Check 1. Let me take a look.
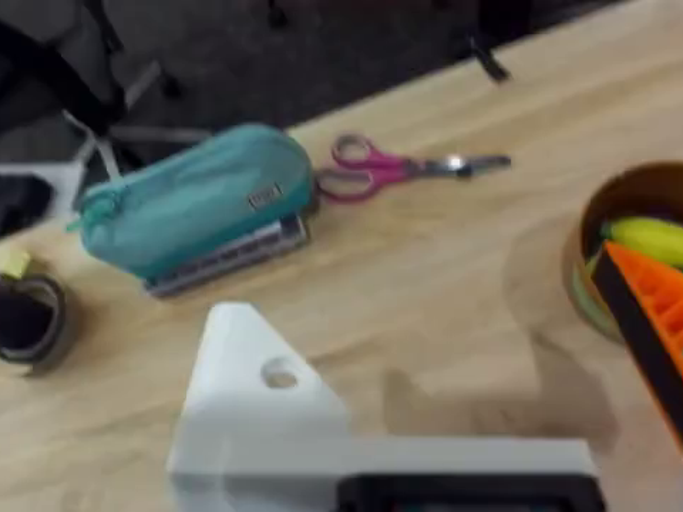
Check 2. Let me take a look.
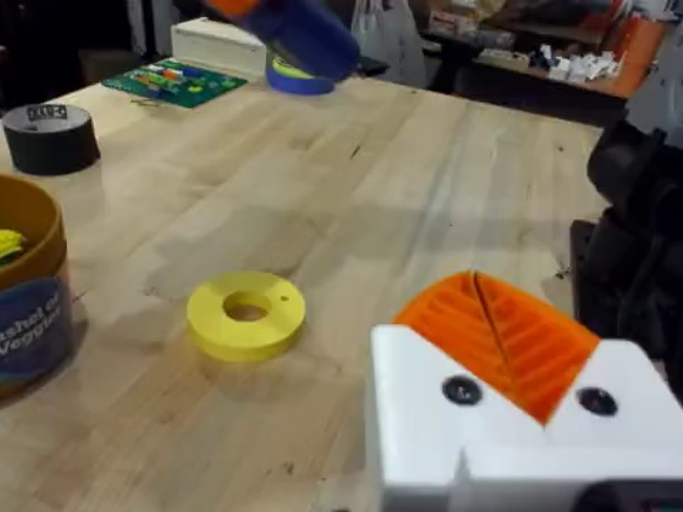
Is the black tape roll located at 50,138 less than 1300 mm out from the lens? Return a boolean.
true
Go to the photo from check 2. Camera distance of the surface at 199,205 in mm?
538 mm
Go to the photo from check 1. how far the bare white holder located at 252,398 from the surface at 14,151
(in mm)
2377 mm
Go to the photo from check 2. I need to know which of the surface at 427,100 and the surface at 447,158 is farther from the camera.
the surface at 427,100
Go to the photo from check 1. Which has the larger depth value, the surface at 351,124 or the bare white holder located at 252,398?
the surface at 351,124
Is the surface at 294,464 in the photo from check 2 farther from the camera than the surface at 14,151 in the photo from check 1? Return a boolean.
false
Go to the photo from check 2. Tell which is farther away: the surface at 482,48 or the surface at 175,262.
the surface at 482,48
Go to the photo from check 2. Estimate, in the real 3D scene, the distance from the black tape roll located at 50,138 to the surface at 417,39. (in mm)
1312 mm
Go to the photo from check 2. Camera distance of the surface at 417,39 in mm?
1603 mm
